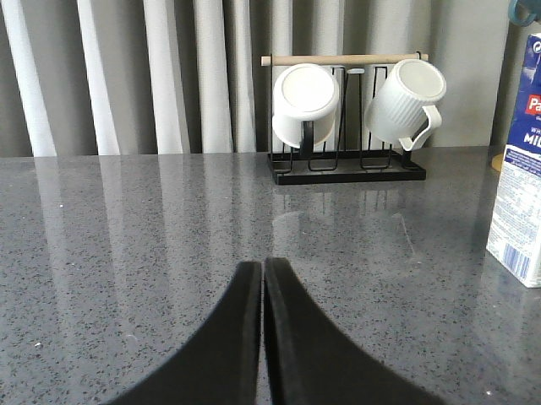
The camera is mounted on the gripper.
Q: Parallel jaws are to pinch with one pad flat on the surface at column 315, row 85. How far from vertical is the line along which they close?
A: around 52°
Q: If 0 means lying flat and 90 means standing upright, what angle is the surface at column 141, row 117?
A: around 89°
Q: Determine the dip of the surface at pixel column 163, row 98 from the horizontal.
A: around 87°
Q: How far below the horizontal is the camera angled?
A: around 22°
